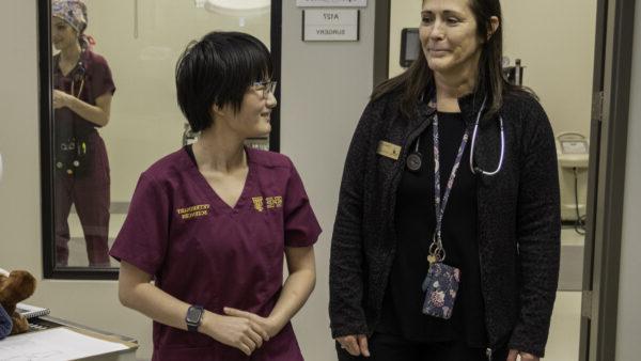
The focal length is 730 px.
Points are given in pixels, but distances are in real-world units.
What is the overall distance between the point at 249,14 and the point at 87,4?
0.70 m

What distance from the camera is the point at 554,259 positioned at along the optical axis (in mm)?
1584

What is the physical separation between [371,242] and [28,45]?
1989 mm

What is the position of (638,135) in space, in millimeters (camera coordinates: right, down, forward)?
(1220, -174, 2789)

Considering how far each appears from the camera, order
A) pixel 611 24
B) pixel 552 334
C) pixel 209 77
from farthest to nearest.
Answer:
pixel 552 334 → pixel 611 24 → pixel 209 77

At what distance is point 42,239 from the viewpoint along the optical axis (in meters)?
3.07

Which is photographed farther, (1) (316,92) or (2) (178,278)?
(1) (316,92)

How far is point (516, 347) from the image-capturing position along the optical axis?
5.15 ft

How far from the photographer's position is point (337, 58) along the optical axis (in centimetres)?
287

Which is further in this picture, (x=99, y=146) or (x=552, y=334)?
(x=552, y=334)

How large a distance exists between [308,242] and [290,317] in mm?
160

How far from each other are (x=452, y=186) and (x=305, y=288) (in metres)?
0.39

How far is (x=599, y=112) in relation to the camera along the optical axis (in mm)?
2918

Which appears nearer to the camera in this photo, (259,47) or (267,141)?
(259,47)

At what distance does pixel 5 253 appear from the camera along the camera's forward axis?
305 centimetres

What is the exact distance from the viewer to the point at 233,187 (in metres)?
1.44

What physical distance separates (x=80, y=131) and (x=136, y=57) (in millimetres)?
404

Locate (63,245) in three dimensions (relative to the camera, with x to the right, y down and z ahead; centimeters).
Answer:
(-111, 28, 314)

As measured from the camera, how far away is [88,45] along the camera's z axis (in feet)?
10.2

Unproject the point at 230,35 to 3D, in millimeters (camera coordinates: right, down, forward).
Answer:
(-178, -286, 1435)

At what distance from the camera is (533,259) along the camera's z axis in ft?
5.18

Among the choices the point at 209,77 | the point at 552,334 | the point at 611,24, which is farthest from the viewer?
the point at 552,334

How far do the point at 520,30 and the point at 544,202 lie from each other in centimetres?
548
